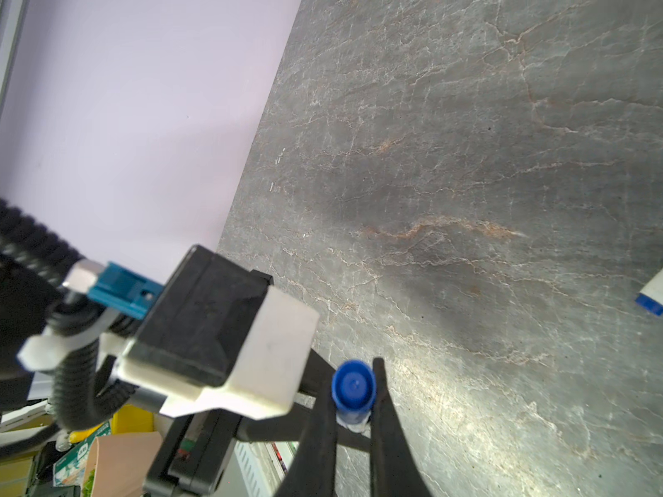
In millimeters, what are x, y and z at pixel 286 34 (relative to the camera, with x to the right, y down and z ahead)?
(-100, -450, 621)

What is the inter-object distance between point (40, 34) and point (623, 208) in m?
0.774

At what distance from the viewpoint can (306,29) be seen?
1.806 ft

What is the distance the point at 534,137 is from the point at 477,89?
0.077 m

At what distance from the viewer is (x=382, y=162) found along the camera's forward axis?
1.084 feet

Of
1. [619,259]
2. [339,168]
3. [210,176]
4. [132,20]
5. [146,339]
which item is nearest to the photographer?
[146,339]

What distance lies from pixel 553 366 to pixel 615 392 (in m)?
0.031

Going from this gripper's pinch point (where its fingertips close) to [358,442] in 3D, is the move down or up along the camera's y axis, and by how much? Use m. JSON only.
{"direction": "down", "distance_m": 0.065}

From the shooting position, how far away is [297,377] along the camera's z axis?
0.085 metres

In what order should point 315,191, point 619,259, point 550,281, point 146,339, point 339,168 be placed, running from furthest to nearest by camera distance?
1. point 315,191
2. point 339,168
3. point 550,281
4. point 619,259
5. point 146,339

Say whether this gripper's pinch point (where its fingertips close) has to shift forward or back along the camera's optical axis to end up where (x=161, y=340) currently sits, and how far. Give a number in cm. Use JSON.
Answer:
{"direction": "back", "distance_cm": 2.4}

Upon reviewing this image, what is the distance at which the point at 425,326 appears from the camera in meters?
0.253

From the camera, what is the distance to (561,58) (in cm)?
20.4

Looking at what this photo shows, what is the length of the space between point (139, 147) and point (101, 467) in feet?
1.927

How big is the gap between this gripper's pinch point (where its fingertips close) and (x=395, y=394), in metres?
0.195

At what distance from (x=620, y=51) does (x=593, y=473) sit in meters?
0.260

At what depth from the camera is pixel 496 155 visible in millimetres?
230

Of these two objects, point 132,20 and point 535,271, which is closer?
point 535,271

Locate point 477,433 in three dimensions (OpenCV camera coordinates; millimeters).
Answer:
(111, 131, 208)

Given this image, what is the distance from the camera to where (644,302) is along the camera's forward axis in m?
0.145

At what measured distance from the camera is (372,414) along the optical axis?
7.8cm

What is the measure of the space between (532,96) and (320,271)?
285 millimetres

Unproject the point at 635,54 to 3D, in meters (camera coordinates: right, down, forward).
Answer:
(0.207, -0.124, 0.171)

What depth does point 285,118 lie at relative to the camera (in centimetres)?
54.9

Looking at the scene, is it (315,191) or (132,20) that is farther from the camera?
(132,20)

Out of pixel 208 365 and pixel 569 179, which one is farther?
pixel 569 179

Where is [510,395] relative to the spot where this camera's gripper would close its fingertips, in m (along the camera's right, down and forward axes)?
(0.124, 0.052, 0.100)
